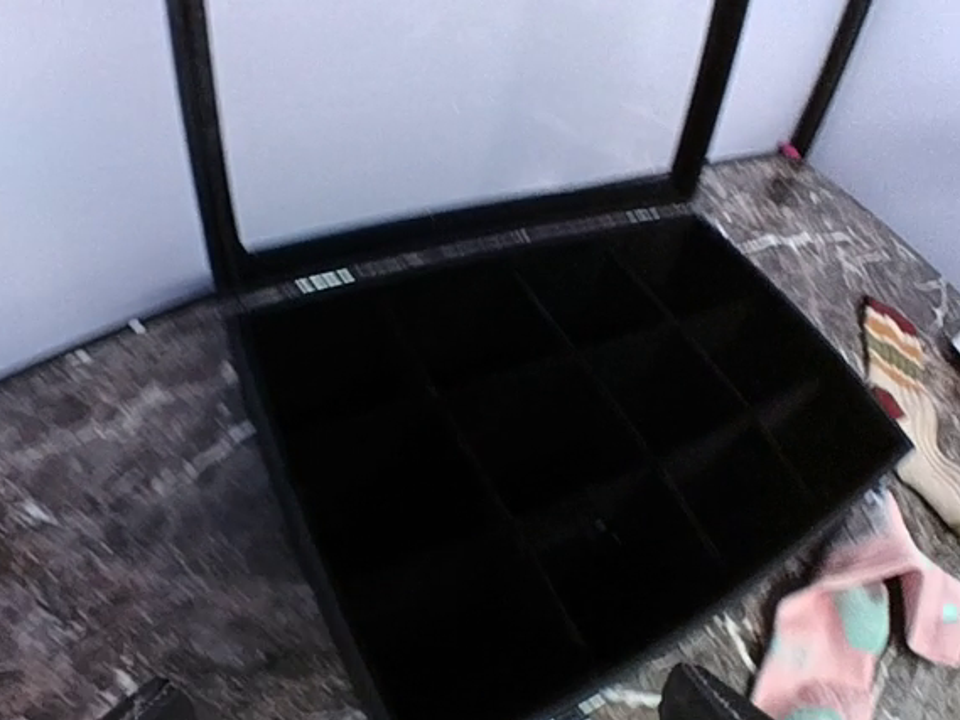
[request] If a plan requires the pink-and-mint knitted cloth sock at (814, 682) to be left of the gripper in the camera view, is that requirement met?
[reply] no
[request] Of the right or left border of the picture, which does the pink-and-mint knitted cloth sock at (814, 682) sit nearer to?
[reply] right
